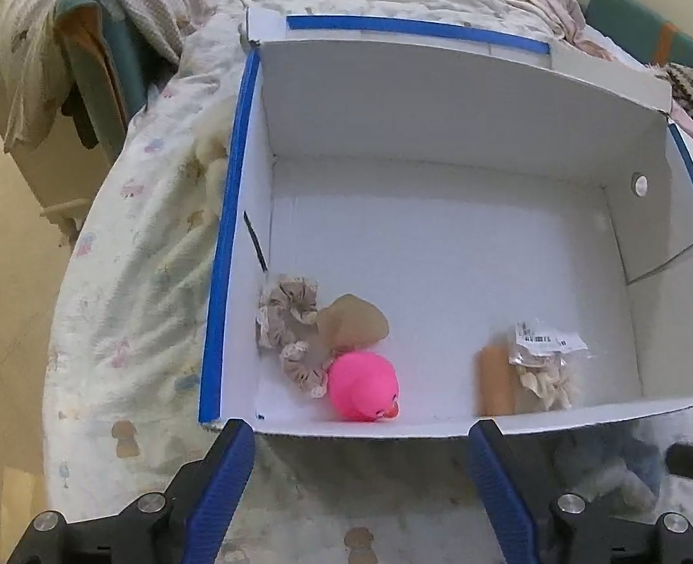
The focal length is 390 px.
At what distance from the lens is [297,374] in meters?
0.253

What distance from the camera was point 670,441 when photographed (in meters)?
0.232

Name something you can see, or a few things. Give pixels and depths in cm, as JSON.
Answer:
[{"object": "brown roll", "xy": [494, 383], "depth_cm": 25.6}, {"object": "white cardboard box", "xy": [454, 97], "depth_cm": 25.7}, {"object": "pink duck toy", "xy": [365, 386], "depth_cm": 22.8}]

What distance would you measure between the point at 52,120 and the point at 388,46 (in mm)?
602

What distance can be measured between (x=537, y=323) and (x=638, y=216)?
153 millimetres

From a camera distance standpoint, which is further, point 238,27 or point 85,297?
point 238,27

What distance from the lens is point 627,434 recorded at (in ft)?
0.705

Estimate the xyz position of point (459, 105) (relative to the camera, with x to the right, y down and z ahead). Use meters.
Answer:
(0.082, -0.134, 0.264)

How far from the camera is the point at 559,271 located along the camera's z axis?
301 millimetres

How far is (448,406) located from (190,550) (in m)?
0.225

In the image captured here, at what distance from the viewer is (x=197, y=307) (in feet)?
0.953

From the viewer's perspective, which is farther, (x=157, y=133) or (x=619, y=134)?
(x=157, y=133)

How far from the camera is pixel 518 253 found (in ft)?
1.000

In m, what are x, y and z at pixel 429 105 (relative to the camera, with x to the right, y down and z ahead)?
(0.061, -0.133, 0.267)

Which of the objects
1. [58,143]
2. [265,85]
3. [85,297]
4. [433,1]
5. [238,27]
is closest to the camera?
[265,85]

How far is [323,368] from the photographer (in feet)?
0.835

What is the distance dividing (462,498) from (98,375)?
279 millimetres

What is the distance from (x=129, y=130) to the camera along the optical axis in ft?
1.458
